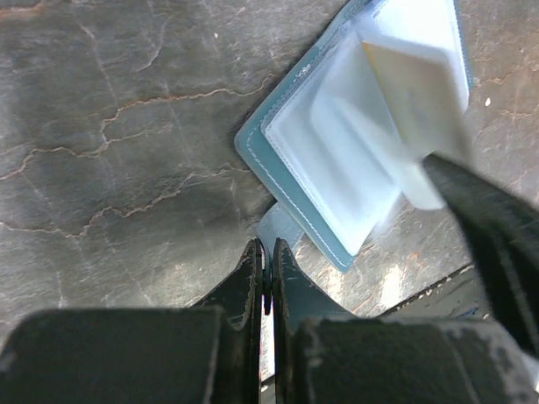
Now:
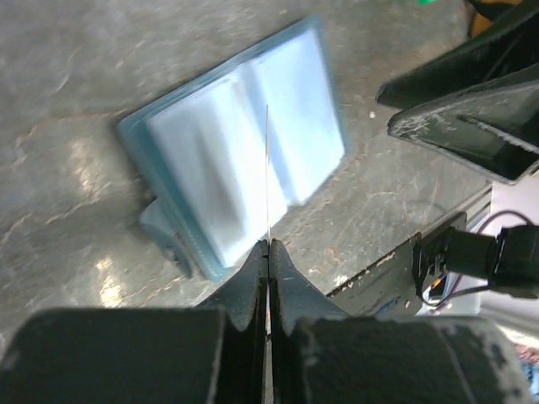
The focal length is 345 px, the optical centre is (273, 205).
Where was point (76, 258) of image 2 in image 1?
[153, 254]
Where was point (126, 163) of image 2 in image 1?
[213, 152]
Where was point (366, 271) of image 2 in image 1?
[448, 278]
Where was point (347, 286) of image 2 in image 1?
[425, 293]
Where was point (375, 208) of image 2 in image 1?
hidden
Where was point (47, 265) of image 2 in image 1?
[124, 261]
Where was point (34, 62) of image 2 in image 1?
[124, 33]
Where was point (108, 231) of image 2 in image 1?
[187, 227]
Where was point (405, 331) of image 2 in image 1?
on the gripper
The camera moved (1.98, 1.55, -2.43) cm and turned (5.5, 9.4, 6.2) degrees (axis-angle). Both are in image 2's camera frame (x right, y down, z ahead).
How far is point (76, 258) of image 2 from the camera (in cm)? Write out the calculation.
Match in image 1: (153, 254)
Lens distortion: small
Corrected for the turn = (153, 254) rotated by (-5.5, -9.4, -6.2) degrees = (90, 311)
Shift in y = 311 − 258 = 53 px
Pixels from centre = 311 − 205 = 106 px
Depth = (focal length × move down − pixels from centre × move ahead) ÷ shift = (345 × 1.55 − 106 × (-2.43)) ÷ 53 = (534.75 − (-257.58)) ÷ 53 = 792.33 ÷ 53 = 14.9 cm
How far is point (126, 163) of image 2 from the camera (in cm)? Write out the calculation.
Match in image 1: (213, 152)
Lens distortion: small
Corrected for the turn = (213, 152) rotated by (-5.5, -9.4, -6.2) degrees = (149, 194)
Shift in y = 194 − 163 = 31 px
Pixels from centre = 194 − 205 = -11 px
Depth = (focal length × move down − pixels from centre × move ahead) ÷ shift = (345 × 1.55 − (-11) × (-2.43)) ÷ 31 = (534.75 − 26.73) ÷ 31 = 508.02 ÷ 31 = 16.4 cm
